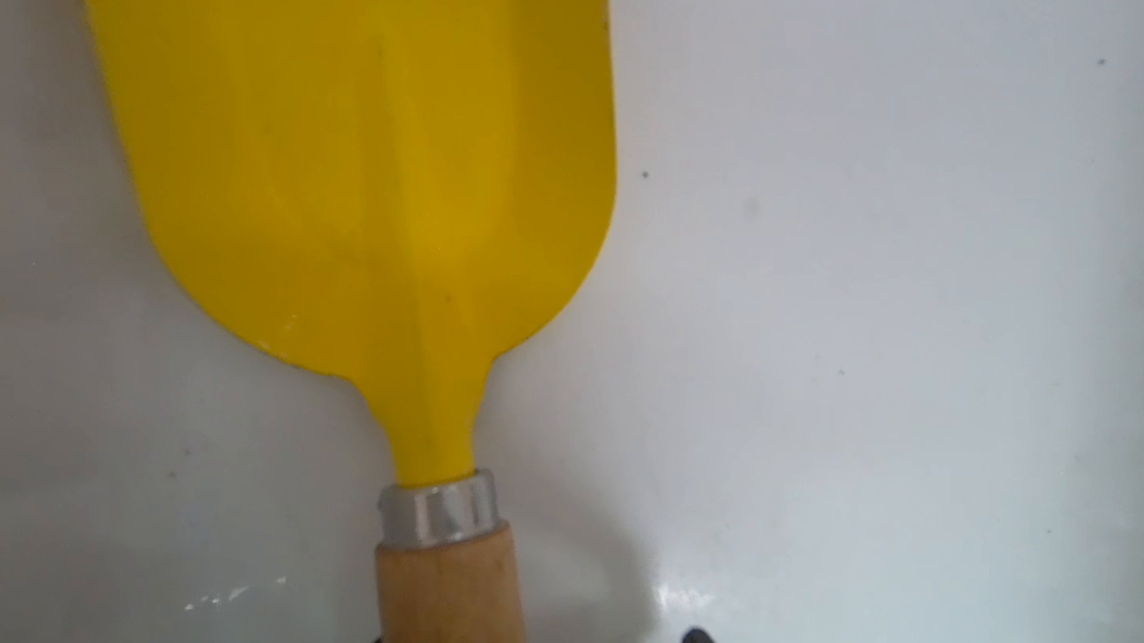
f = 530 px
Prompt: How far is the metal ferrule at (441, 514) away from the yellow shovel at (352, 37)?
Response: 64 millimetres.

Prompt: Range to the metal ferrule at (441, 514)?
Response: 75 millimetres.

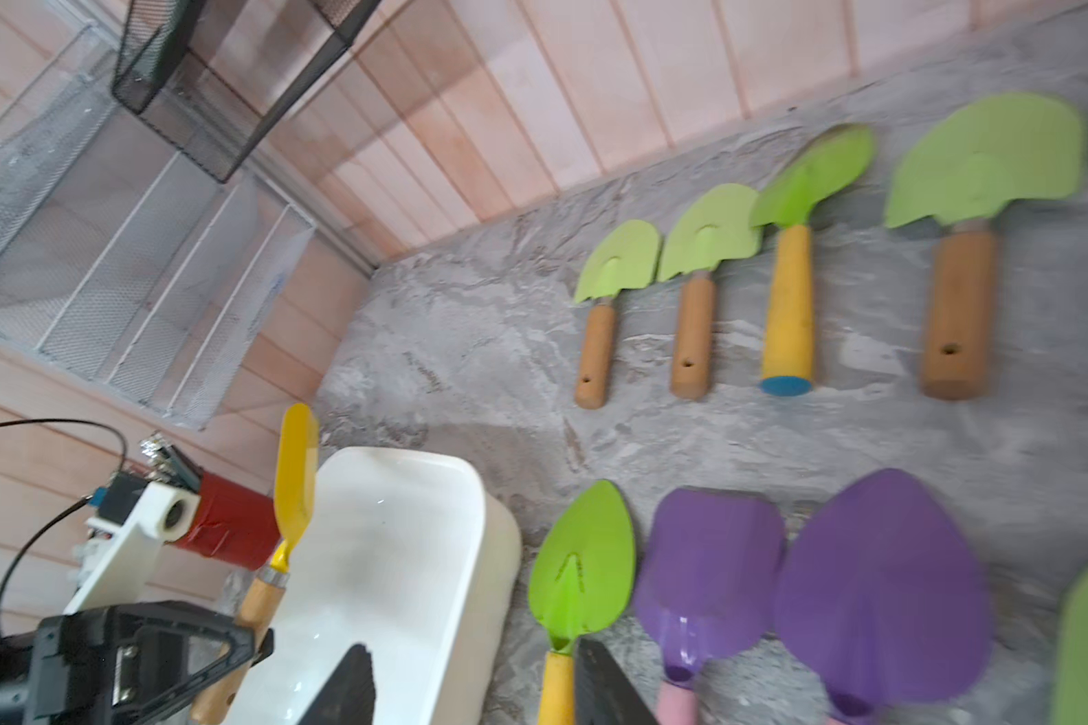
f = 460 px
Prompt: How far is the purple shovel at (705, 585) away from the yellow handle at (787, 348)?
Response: 134 millimetres.

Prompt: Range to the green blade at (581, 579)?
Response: 282 millimetres.

